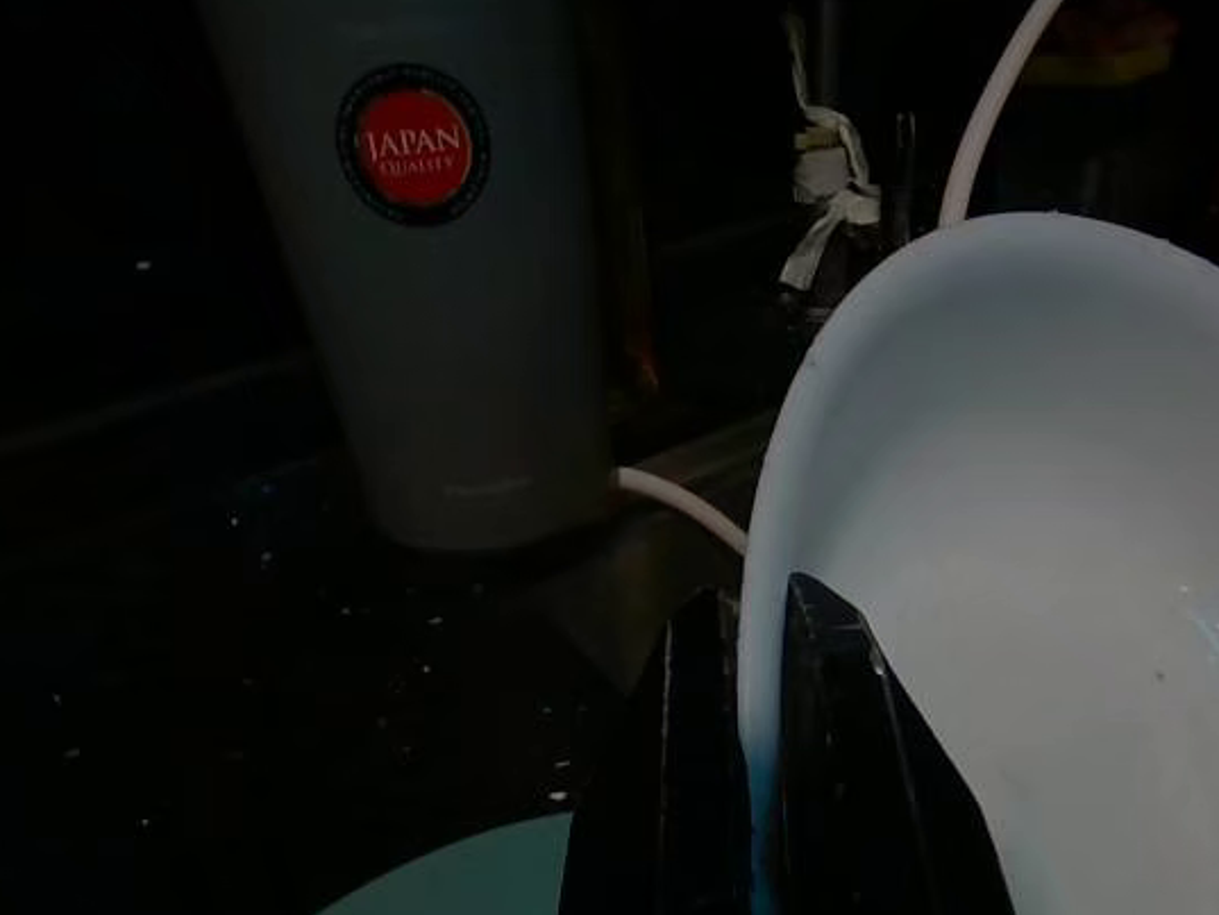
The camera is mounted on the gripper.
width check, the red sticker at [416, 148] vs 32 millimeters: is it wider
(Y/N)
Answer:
Y.
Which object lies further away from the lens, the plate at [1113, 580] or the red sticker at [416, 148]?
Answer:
The red sticker.
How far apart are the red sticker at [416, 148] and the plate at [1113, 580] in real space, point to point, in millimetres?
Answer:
244 millimeters.
